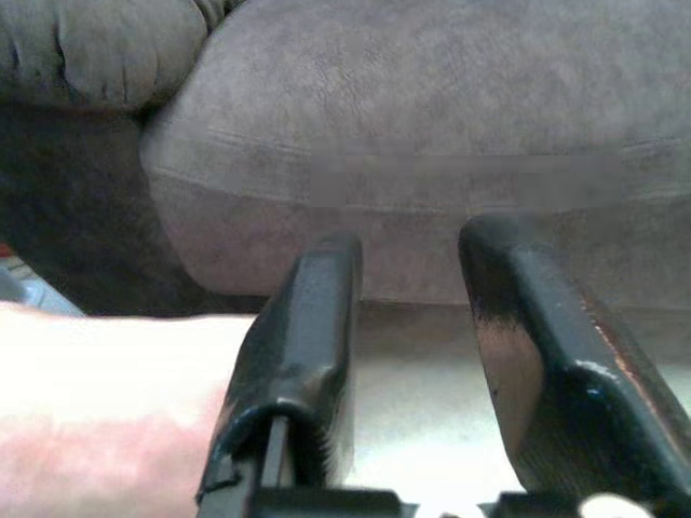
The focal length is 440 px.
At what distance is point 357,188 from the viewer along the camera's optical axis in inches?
12.91

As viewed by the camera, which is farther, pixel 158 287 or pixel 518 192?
pixel 158 287

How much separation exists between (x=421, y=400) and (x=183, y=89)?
0.464 meters

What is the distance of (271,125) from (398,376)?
1.344ft

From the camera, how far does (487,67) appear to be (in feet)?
1.033

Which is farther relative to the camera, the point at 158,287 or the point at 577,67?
the point at 158,287

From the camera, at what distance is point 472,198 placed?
0.326m

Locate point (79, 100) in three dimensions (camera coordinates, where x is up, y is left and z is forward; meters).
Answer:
(0.098, 0.176, 0.288)

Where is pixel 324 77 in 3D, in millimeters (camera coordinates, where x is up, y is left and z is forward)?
(129, 16, 326)

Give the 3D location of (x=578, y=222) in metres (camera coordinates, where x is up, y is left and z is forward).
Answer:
(0.021, -0.177, 0.332)

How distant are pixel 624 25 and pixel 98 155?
0.416 metres

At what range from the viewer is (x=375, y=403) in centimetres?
58.2

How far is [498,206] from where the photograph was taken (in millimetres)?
328

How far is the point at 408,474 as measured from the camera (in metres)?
0.514

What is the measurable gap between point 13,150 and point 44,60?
0.126 m

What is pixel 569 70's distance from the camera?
31.0cm

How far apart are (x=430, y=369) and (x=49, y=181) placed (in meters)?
0.496

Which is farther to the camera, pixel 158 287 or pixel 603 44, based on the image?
pixel 158 287

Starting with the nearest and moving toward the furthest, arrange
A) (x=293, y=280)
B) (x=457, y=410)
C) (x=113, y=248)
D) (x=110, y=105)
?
(x=293, y=280), (x=110, y=105), (x=113, y=248), (x=457, y=410)

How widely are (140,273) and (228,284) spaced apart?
10.3 centimetres

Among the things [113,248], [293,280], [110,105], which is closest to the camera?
[293,280]

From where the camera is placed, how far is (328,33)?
1.146ft

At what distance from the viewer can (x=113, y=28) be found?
10.99 inches
